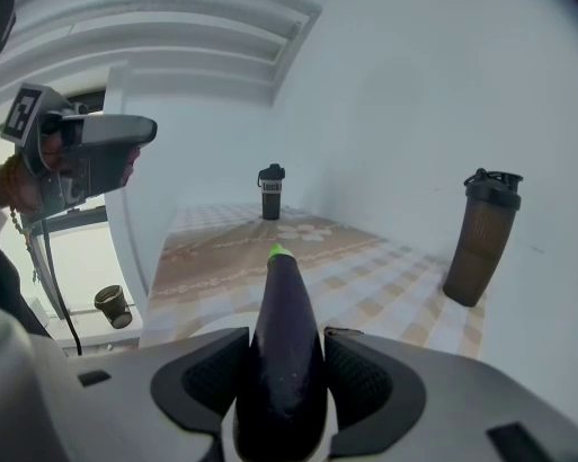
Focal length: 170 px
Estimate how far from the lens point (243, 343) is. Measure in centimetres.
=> 9
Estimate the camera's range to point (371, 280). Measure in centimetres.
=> 28
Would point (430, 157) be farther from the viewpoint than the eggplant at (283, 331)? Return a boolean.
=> True
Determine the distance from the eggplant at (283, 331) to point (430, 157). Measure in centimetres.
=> 56
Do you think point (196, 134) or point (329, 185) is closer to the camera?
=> point (329, 185)
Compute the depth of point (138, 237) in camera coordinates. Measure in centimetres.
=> 84
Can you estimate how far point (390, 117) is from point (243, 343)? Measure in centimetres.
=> 67
